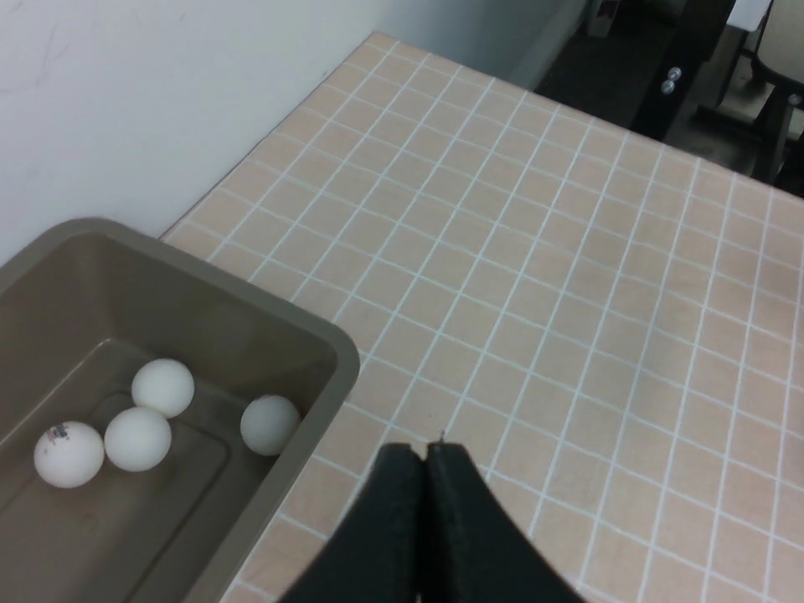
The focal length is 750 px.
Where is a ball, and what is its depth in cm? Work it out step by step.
Pixel: (69, 450)
Opposite edges: (69, 421), (69, 487)
Size in the image = 487 - 421 = 66 px
True size ≈ 4.0 cm
Distance from the camera = focal length · true size / size in the image = 750 · 4.0 / 66 = 45.5 cm
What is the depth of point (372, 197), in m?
0.71
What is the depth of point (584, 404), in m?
0.58
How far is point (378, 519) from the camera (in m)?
0.09
